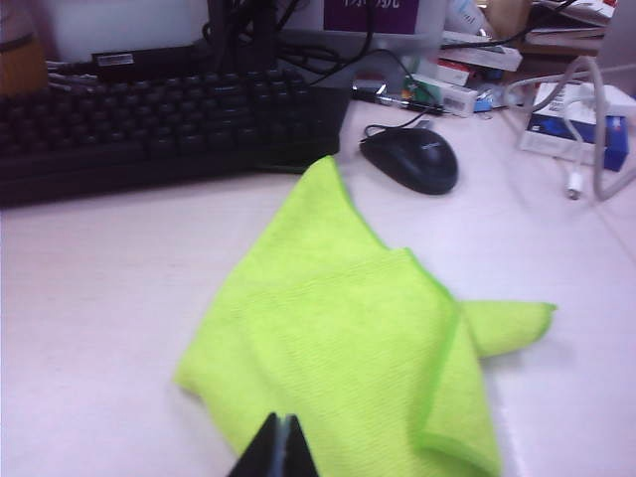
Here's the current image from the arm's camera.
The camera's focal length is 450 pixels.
What's the distance from my viewpoint to the spot at (237, 275)?
=> Looks like 291 mm.
Estimate the distance between the camera and the spot at (162, 136).
=> The depth is 384 mm.
Measured from the camera, is the spot at (613, 323) farther than the spot at (17, 378)? (yes/no)
=> yes
Given the spot at (582, 460) and the spot at (598, 247), return the one closer to the camera.
=> Looks like the spot at (582, 460).
Tell me how far into the scene the spot at (399, 286) sits, measured from the camera.
=> Somewhere near 276 mm.
Quick check: how far is the spot at (613, 323) from the spot at (582, 460)?
=> About 106 mm apart.
